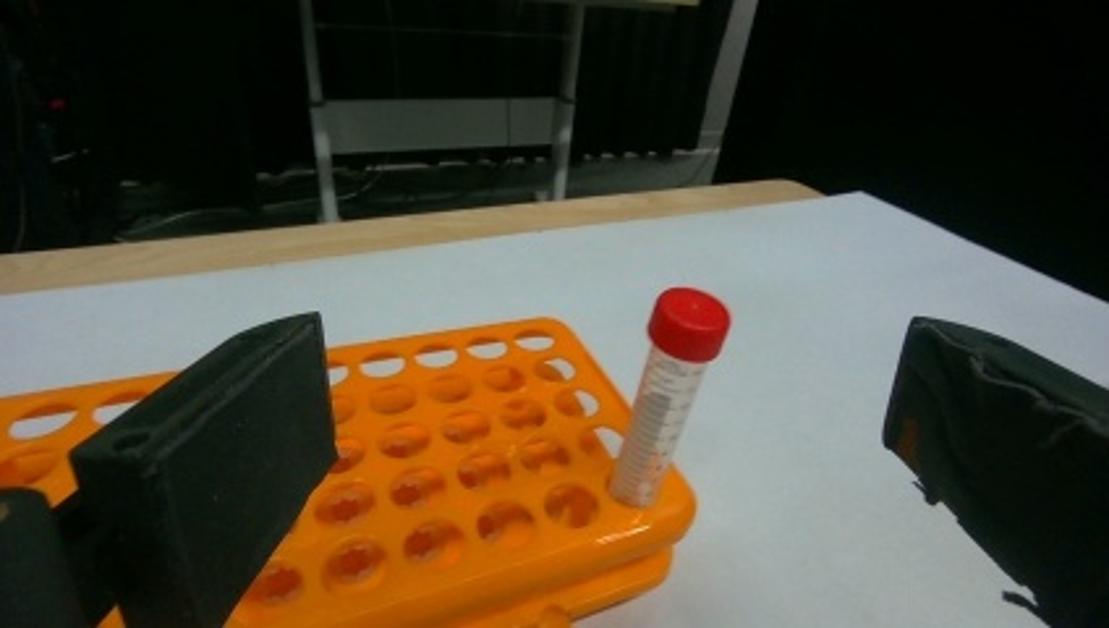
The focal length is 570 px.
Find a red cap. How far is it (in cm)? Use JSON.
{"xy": [691, 320], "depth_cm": 15.0}
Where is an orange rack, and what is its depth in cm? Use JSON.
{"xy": [464, 529], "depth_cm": 17.3}
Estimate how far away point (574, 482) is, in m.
0.194
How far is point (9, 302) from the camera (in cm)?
31.7
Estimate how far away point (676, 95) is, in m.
2.477
